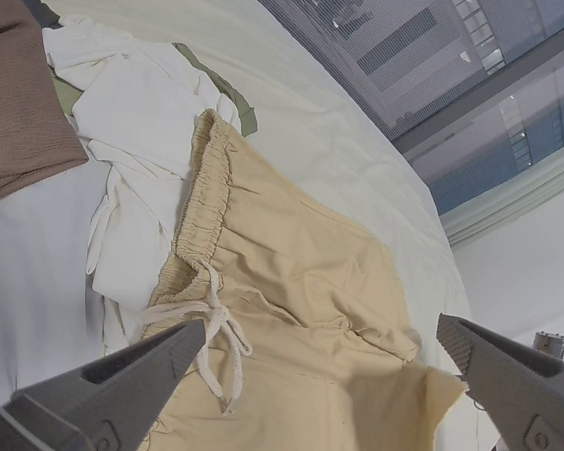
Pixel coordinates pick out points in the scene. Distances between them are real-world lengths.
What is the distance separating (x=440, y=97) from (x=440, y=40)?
0.334 meters

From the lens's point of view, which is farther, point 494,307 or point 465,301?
point 494,307

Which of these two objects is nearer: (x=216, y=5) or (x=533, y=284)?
(x=216, y=5)

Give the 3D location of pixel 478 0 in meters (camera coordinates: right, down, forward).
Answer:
(0.901, -1.058, 0.664)

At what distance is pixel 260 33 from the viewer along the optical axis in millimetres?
578

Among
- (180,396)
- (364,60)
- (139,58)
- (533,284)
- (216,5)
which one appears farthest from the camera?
(533,284)

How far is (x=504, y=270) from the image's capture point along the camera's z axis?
57.60 inches

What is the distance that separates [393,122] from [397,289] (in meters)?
1.195

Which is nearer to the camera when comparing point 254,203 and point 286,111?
point 254,203

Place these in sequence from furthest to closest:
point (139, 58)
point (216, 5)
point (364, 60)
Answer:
point (364, 60), point (216, 5), point (139, 58)

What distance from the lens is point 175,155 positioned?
0.208 meters

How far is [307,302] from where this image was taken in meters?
0.258

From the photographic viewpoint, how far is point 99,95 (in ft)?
0.570

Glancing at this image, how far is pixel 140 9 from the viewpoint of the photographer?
283 millimetres

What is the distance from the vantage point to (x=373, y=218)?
1.805 ft

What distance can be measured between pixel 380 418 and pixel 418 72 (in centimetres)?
143.2

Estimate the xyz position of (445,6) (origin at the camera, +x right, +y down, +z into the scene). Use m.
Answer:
(0.738, -1.018, 0.746)

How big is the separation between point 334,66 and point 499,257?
1840mm

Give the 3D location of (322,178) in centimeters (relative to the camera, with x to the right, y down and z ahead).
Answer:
(7.6, -8.7, 45.9)

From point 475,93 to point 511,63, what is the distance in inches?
11.69

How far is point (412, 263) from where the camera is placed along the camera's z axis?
23.80 inches

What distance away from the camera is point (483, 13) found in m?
0.706

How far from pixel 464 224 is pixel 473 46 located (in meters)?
1.228
